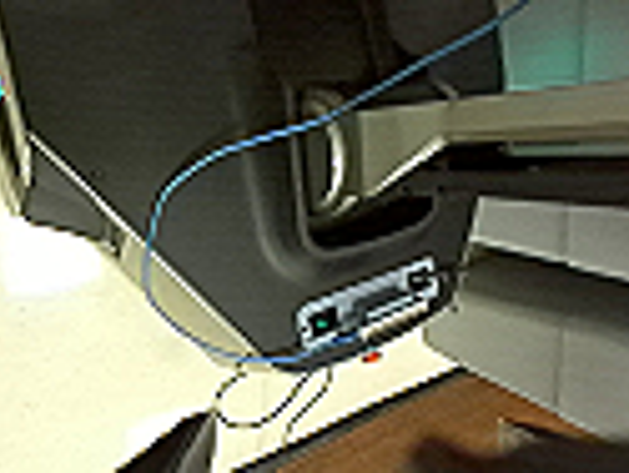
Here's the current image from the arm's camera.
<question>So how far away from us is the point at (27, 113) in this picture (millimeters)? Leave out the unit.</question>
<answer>355</answer>
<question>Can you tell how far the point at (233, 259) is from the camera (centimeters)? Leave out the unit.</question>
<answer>45.2</answer>
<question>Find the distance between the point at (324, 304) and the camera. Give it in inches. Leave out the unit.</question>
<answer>20.5</answer>
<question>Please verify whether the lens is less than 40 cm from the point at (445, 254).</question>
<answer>nope</answer>
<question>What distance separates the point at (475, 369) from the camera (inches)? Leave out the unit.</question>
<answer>43.5</answer>
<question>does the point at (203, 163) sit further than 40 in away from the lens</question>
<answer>nope</answer>
